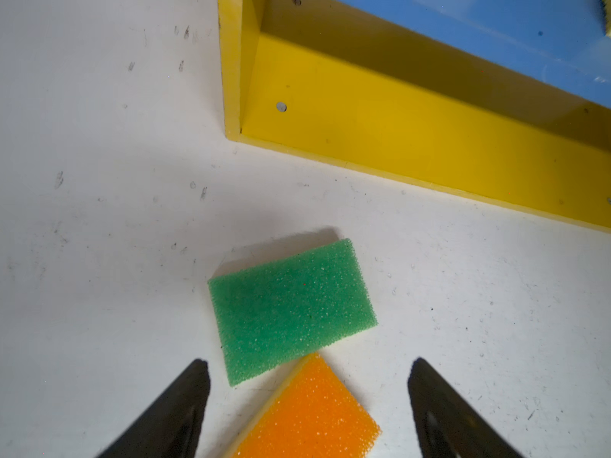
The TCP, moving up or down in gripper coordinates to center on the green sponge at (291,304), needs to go 46 mm down.
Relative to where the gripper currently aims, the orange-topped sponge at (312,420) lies 5 mm right and 101 mm down.
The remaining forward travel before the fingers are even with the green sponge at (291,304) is 82 mm.
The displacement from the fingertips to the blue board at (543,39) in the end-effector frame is 125 mm right, 108 mm up and 96 mm forward.
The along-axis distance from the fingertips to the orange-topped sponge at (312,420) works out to 38 mm.
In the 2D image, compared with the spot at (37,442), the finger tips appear higher.
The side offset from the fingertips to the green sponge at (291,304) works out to 9 mm left.
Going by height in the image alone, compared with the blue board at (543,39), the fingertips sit lower.
